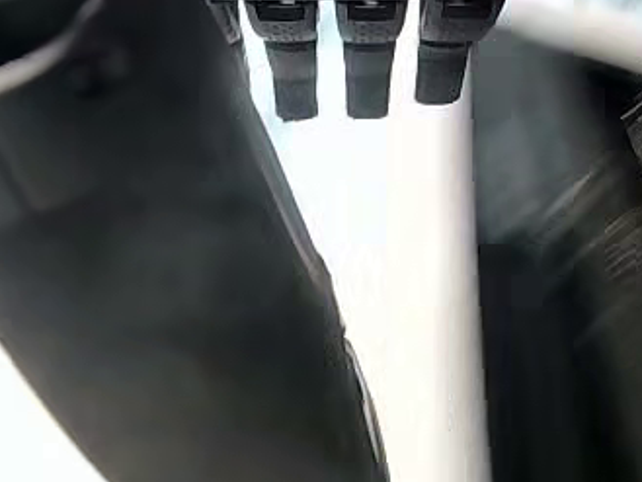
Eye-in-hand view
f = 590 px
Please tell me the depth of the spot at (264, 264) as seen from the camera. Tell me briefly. The z-distance from the camera to the spot at (264, 264) is 2.5 in.
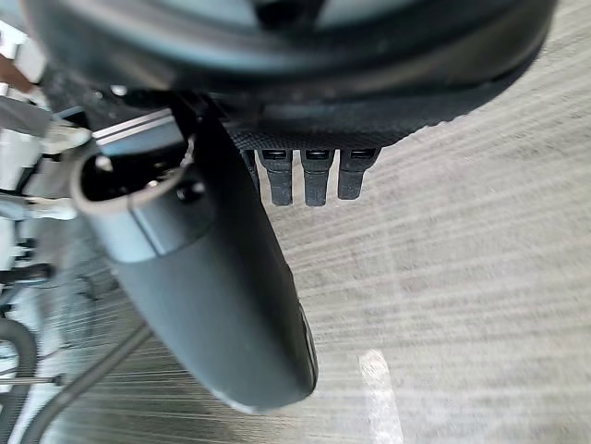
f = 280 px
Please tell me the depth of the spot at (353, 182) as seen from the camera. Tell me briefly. The z-distance from the camera to the spot at (353, 182) is 5.8 in.
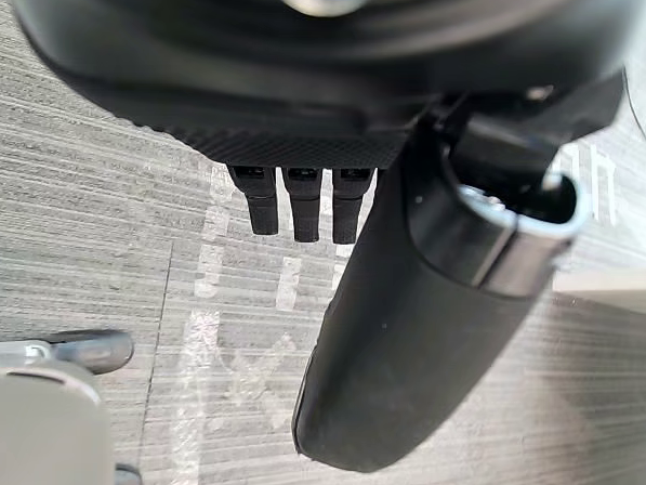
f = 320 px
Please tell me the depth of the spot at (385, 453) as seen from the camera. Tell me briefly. The z-distance from the camera to the spot at (385, 453) is 2.9 in.
